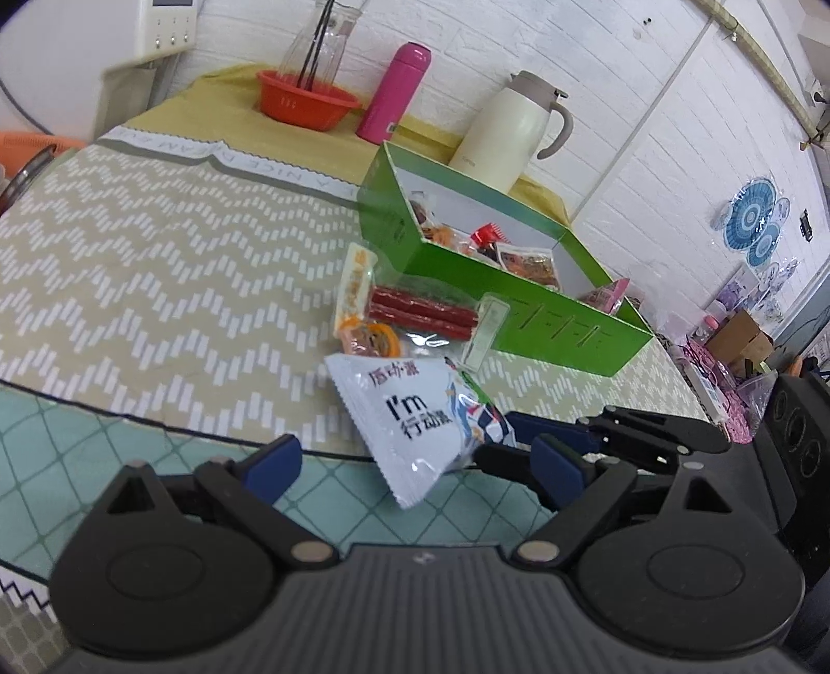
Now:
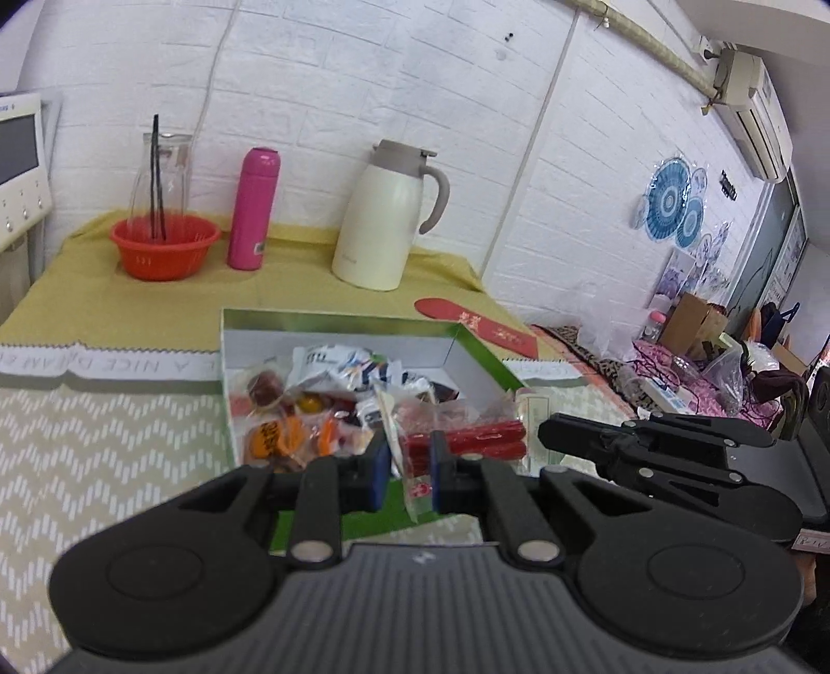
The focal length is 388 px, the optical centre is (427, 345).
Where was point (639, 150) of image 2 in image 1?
[736, 160]
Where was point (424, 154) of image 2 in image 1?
[557, 93]
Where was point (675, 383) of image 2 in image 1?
[713, 382]
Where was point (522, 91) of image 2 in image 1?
[647, 71]
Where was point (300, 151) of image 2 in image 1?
[446, 59]
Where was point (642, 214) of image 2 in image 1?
[724, 218]
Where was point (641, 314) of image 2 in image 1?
[698, 314]
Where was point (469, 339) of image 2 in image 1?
[573, 244]
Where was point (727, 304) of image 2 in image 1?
[775, 338]
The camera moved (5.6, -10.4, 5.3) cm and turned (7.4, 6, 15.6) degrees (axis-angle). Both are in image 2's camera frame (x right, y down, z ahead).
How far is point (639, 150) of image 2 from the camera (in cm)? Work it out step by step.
In image 1: (736, 160)
Lens distortion: too large to triangulate
Estimated depth ≈ 91.1 cm
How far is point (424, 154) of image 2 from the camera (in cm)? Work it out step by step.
In image 1: (557, 93)
Lens distortion: too large to triangulate
Estimated depth ≈ 58.4 cm
